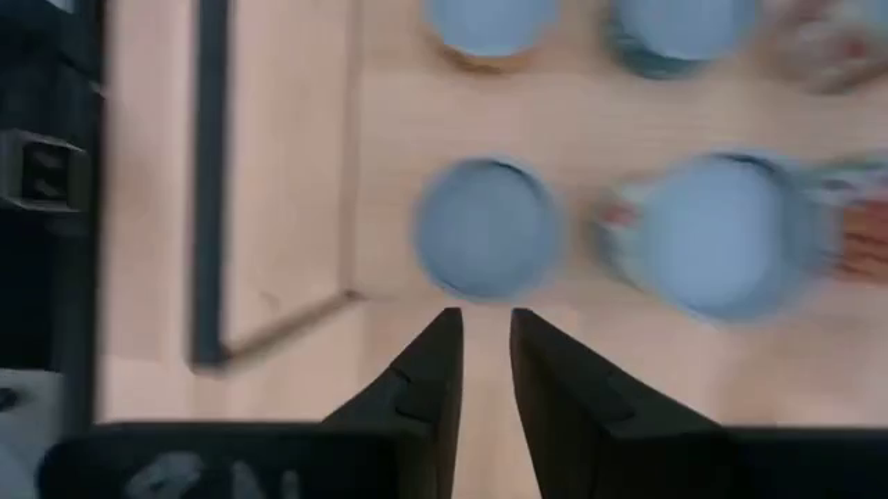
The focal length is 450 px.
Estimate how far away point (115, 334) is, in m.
0.317
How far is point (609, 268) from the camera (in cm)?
24.5
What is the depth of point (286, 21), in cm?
29.8
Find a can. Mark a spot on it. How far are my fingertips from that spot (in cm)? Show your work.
Where the fingertips would meet: at (487, 328), depth ≈ 10.9 cm
Can: at (708, 229), depth ≈ 16.3 cm
Forward = object depth - fingertip depth = 16.3 - 10.9 = 5.4 cm
Right of the fingertips ≈ 8.6 cm
Down from the fingertips ≈ -2.7 cm
Total distance = sqrt(forward^2 + right^2 + down^2) = sqrt(5.4^2 + 8.6^2 + (-2.7)^2) = 10.5 cm
